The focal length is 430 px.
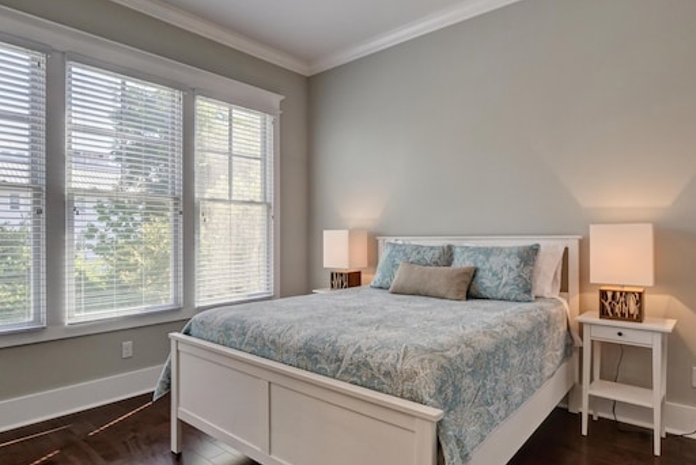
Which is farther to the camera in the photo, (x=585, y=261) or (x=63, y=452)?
(x=585, y=261)

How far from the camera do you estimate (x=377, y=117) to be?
162 inches

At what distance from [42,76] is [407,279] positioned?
275 cm

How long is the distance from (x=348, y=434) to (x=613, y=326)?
6.02 ft

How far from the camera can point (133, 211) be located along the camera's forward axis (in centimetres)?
314

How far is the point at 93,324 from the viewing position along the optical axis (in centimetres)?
289

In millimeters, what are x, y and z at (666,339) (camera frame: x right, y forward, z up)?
(1862, 2605, -629)

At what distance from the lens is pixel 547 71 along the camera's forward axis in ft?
10.4

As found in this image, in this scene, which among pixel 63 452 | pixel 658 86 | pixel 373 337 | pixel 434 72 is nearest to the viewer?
pixel 373 337

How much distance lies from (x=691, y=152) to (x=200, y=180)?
11.1 ft

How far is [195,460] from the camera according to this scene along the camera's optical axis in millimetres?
2165

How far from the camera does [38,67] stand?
8.79ft

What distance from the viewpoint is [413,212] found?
12.6ft

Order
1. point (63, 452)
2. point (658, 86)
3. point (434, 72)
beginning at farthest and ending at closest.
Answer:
point (434, 72), point (658, 86), point (63, 452)

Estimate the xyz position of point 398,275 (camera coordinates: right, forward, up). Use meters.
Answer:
(0.36, 3.06, -0.31)

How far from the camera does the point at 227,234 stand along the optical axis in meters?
3.82

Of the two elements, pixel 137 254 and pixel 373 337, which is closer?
pixel 373 337

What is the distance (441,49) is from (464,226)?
1.50 m

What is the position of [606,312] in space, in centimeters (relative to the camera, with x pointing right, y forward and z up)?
(153, 261, -47)

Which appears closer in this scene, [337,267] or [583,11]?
[583,11]

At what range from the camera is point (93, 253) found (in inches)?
114

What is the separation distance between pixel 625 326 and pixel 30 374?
3617 millimetres

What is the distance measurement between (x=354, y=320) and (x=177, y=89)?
254cm
